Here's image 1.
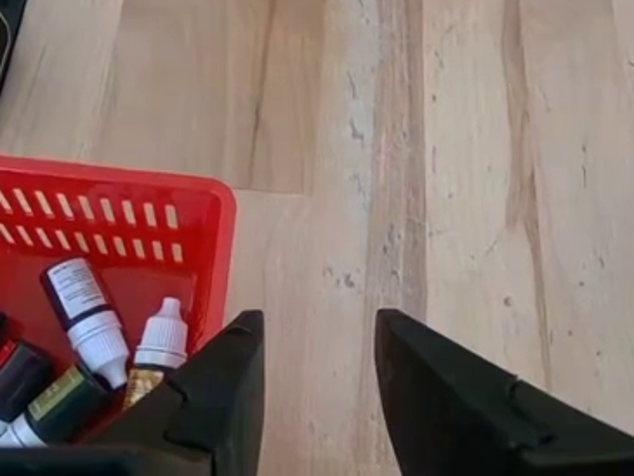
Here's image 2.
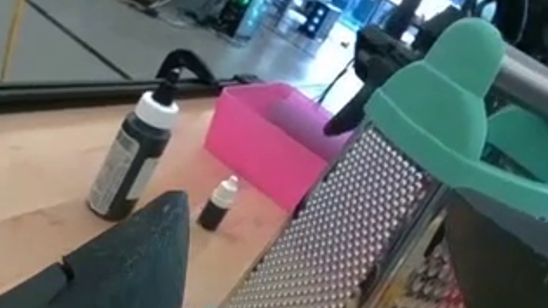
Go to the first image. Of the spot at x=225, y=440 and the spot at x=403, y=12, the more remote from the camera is the spot at x=403, y=12.
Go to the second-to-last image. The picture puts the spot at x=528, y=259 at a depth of twenty-three centimetres.
